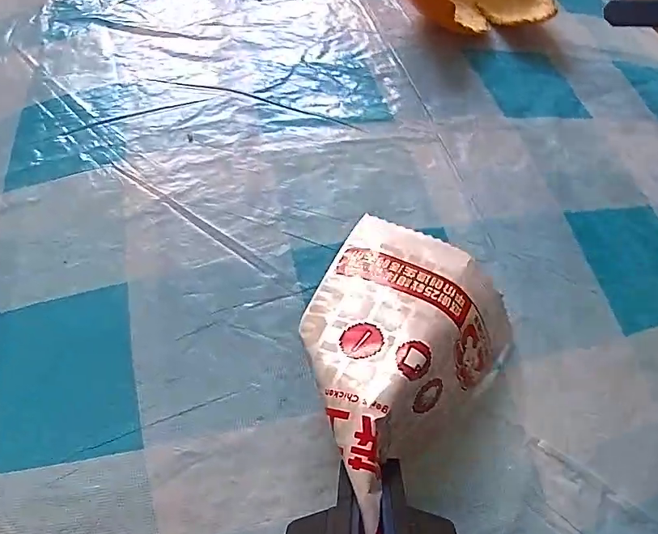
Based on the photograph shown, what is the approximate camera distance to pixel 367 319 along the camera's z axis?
4.82 inches

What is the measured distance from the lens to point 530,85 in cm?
23.0

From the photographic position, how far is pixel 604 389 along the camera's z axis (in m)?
0.145

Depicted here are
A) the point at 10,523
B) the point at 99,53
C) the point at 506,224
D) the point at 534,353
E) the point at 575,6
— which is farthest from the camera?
the point at 575,6

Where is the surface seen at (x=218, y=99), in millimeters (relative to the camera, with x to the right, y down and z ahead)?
(-47, -72, 202)

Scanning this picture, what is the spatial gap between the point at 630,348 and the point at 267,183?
0.473 ft

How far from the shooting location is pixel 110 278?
15.4cm

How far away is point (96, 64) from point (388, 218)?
0.542 feet

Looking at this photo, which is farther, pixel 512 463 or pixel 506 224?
pixel 506 224

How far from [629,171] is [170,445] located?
225 millimetres

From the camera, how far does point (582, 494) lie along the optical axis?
12.5cm

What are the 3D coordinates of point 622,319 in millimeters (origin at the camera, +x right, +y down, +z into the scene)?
(108, 16, 161)

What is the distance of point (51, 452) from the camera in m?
0.121

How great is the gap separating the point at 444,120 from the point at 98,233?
0.146 meters

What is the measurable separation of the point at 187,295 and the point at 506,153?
0.140 meters

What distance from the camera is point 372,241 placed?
0.460ft

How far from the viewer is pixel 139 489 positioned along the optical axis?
11.9 centimetres

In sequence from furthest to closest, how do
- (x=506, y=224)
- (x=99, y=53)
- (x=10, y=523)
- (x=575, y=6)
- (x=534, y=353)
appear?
(x=575, y=6), (x=99, y=53), (x=506, y=224), (x=534, y=353), (x=10, y=523)

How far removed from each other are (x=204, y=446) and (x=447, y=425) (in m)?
0.069

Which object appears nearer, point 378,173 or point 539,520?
point 539,520

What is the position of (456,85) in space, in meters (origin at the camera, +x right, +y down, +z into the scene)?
(0.059, -0.088, 0.222)

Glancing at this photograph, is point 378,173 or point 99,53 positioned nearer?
point 378,173

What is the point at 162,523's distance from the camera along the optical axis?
0.115 m
